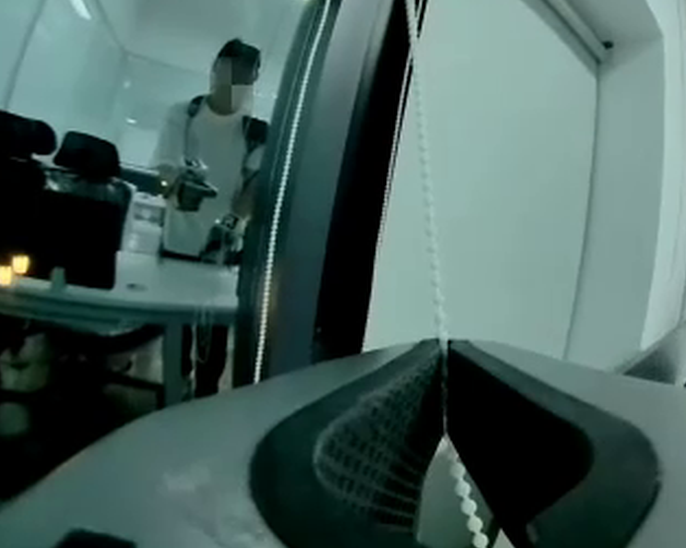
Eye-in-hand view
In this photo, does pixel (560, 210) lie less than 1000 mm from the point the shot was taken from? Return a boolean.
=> true
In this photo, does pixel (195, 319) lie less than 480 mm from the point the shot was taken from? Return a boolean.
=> false
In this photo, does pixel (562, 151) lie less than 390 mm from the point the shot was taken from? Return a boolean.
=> false
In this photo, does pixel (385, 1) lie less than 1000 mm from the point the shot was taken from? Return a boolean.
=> true
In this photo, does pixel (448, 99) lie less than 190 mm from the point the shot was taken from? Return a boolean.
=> false
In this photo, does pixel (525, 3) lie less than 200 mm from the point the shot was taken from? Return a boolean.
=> false
